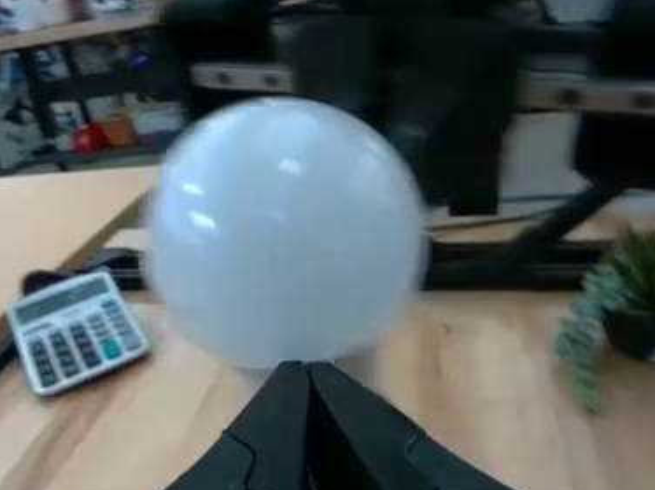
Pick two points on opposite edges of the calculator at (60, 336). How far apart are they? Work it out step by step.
Real size ≈ 12.3 cm
Endpoints: (19, 354), (129, 308)
Apparent size = sqrt((129 - 19)^2 + (354 - 308)^2) = 119 px
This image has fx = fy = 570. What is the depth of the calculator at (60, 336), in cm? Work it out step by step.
Distance from the camera = focal length * real size / apparent size = 570 * 12.3 / 119 = 58.9 cm
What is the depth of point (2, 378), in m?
0.595
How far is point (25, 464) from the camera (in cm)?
47.4
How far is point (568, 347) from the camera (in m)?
0.467
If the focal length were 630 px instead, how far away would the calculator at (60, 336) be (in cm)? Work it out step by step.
Distance from the camera = focal length * real size / apparent size = 630 * 12.3 / 119 = 65.1 cm
